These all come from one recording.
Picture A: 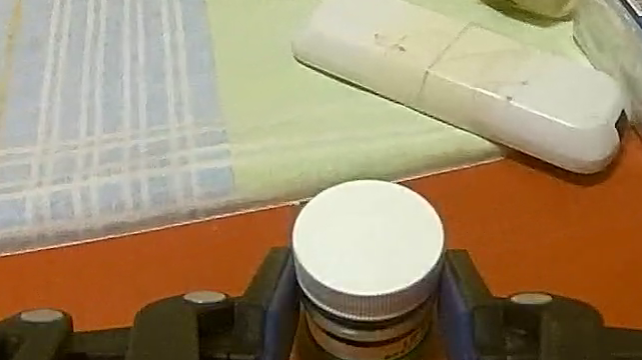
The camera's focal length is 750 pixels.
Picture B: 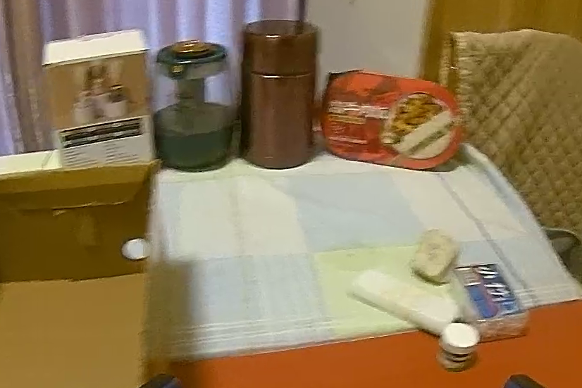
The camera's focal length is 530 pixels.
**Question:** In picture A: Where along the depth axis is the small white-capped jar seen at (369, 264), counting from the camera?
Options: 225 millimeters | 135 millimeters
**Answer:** 135 millimeters

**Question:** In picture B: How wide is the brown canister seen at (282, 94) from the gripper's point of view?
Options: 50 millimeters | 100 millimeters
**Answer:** 100 millimeters

